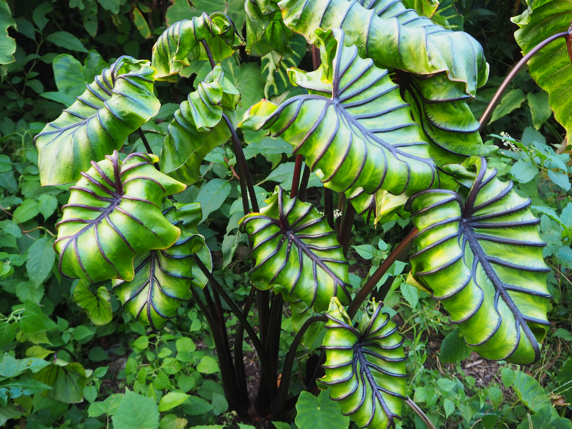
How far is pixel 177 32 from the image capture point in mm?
871

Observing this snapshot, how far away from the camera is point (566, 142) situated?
49.8 inches

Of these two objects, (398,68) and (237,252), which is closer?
(398,68)

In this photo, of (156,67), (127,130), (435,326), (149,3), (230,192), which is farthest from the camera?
(149,3)

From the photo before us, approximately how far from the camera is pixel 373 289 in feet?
3.75

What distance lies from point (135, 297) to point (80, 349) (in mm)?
803

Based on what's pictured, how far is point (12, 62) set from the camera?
5.49 feet

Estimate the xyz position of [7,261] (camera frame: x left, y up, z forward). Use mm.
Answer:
(868, -145, 1193)

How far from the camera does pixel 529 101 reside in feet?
6.42

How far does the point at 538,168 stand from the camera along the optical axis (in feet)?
4.25

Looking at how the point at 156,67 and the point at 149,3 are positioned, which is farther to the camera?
the point at 149,3

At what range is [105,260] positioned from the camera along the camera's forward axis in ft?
1.96

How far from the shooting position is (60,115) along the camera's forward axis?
85 cm

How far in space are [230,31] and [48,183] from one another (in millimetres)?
565

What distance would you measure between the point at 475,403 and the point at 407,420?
0.64 feet

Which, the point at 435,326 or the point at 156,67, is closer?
the point at 156,67

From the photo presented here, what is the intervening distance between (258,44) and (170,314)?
72 centimetres

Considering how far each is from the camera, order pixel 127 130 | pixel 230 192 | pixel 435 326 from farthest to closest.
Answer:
pixel 230 192 → pixel 435 326 → pixel 127 130

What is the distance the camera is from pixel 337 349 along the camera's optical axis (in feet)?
2.19

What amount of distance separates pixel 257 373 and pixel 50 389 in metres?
0.61

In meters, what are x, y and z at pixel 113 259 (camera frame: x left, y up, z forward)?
(0.27, -0.07, 0.60)

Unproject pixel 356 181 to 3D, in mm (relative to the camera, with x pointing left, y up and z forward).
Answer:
(-102, 48, 555)

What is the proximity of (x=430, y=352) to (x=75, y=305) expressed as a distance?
4.25ft
